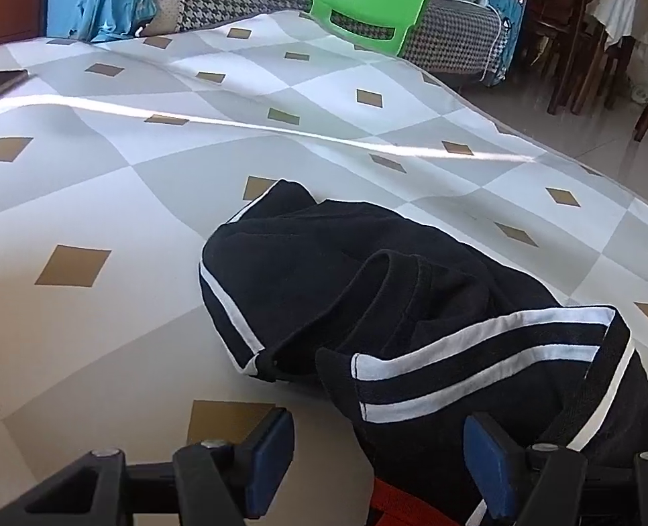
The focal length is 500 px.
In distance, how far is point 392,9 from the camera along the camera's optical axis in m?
0.944

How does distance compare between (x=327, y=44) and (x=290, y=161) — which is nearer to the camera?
(x=290, y=161)

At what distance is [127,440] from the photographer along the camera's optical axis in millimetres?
223

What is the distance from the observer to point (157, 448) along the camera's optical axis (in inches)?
8.73

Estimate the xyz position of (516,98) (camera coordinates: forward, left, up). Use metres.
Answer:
(2.125, -0.873, 0.783)

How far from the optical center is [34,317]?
27.3cm

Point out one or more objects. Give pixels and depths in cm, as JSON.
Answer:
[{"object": "checked tablecloth", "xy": [39, 215], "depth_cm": 34.2}]

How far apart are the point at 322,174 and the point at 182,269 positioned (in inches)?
7.70

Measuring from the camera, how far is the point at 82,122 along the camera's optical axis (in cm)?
45.4

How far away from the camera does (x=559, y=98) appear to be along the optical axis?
2.073 m

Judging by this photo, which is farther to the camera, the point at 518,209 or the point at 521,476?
the point at 518,209

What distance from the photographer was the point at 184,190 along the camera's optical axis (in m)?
0.411

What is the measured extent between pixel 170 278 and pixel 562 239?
42.7cm

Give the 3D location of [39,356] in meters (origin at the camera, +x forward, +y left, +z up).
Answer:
(0.253, 0.166, -0.050)

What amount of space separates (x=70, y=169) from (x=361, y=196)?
26.4 centimetres

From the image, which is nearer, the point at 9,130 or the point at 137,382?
the point at 137,382

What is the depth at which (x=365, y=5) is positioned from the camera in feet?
3.202

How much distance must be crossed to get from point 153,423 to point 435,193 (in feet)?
1.278
